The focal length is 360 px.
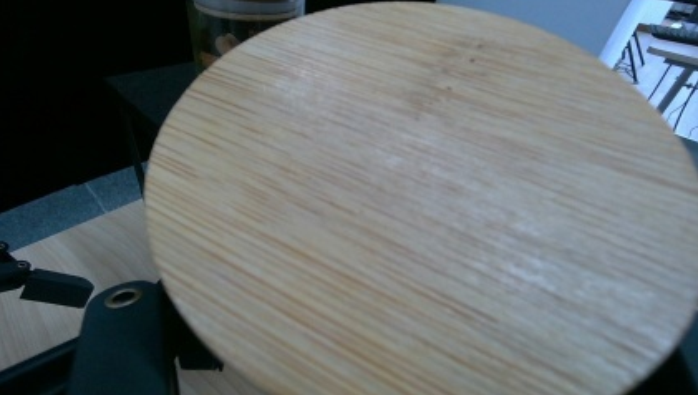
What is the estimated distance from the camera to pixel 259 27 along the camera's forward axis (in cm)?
17.6

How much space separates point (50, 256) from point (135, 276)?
9.7 cm

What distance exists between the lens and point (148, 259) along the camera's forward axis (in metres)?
0.382

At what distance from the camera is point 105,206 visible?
4.228ft

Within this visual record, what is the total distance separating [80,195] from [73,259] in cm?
117.7

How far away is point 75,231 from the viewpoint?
0.405 m

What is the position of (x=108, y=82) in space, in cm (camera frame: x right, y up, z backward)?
(-16.3, 7.8, -24.2)

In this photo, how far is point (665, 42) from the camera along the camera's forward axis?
1.234 metres

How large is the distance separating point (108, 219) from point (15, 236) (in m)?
1.084

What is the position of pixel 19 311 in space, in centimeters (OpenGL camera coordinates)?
(-30.0, -10.3, -32.3)

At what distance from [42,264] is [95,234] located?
0.054 metres

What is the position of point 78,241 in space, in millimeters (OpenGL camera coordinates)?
(-299, -49, -392)

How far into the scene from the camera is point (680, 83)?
139.8 cm

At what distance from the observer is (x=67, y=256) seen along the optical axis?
375mm

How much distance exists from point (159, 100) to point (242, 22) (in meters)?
0.093

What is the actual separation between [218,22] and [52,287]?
0.757ft

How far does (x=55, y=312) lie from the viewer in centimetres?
32.5

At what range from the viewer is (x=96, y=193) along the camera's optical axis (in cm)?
132.5
